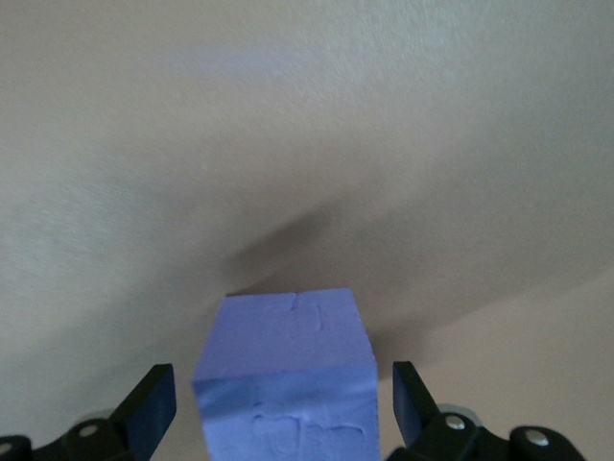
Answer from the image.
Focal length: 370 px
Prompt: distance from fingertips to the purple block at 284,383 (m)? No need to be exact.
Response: ~0.05 meters

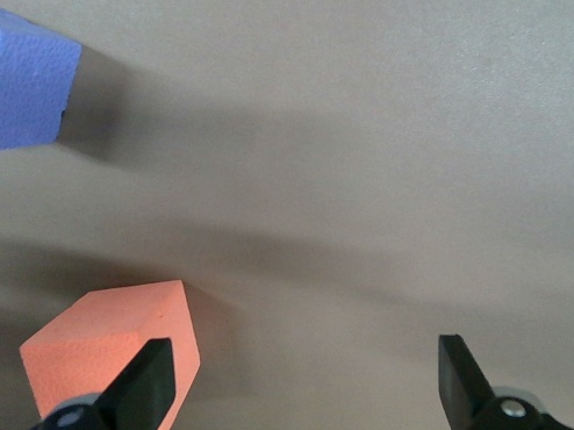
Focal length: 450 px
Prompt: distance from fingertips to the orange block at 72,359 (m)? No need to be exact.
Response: ~0.13 meters

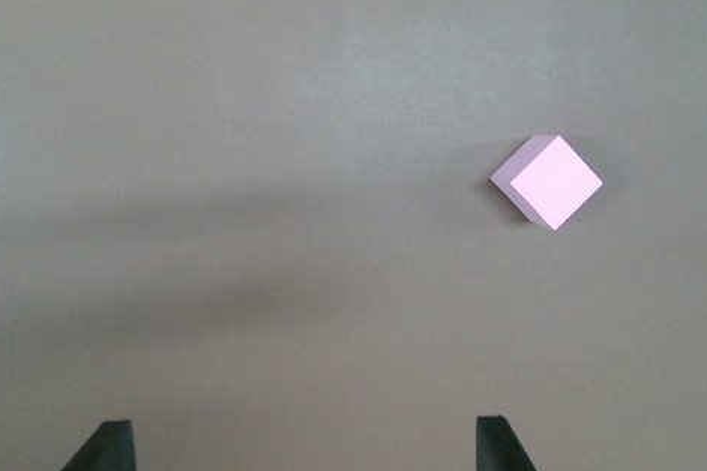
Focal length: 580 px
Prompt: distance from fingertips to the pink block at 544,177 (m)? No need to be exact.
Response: ~0.39 meters

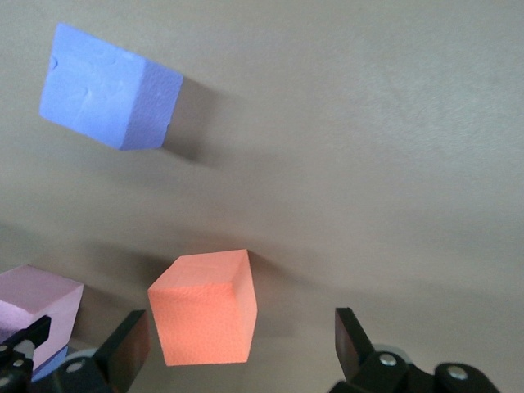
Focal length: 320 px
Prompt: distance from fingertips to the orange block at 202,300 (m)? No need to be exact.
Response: ~0.05 meters

